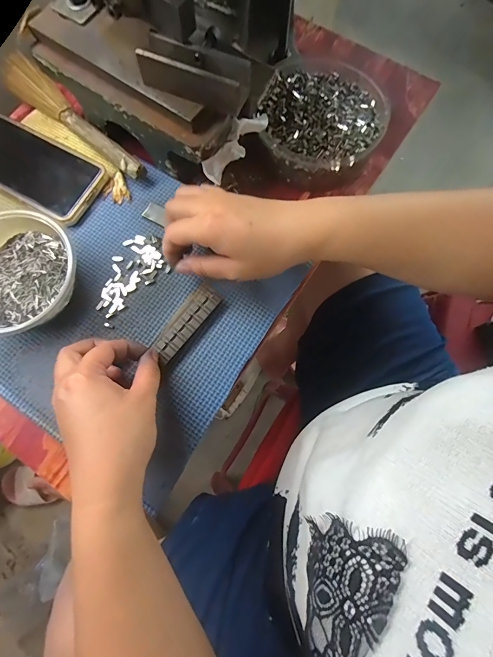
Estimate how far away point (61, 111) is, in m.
0.359
